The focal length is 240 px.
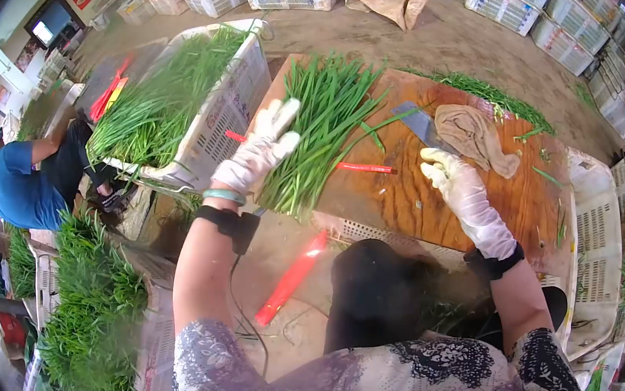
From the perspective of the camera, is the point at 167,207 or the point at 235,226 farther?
the point at 167,207

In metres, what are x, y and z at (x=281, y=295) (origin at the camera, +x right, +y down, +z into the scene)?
(-0.102, 0.328, 0.739)

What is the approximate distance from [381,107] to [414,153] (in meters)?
0.125

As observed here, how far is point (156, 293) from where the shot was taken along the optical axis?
17.68 inches

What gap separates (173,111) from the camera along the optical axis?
67.1cm

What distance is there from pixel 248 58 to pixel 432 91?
0.614 meters

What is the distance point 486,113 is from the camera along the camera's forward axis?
0.465 meters

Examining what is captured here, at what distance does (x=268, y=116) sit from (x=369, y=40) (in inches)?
40.06

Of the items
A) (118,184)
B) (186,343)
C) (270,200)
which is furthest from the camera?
(118,184)

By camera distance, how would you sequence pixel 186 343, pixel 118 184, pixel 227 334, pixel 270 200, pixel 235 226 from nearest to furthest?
pixel 186 343 < pixel 227 334 < pixel 235 226 < pixel 270 200 < pixel 118 184

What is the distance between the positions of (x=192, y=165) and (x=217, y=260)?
1.385ft

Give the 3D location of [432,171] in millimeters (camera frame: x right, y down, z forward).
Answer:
(190, -39, 346)

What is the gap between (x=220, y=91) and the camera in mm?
637

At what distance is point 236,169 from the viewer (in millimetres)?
345

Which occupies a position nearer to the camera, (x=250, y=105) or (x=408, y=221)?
(x=408, y=221)

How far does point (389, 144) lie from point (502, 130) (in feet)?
1.045

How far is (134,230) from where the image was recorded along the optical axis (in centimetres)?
87.3

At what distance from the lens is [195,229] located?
0.304 metres

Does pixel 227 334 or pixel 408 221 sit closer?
pixel 227 334

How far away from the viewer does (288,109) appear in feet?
1.310

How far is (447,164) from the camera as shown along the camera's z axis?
31.5 cm

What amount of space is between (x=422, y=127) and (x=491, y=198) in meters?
0.218

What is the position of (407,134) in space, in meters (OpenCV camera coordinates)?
(0.197, -0.129, 0.465)
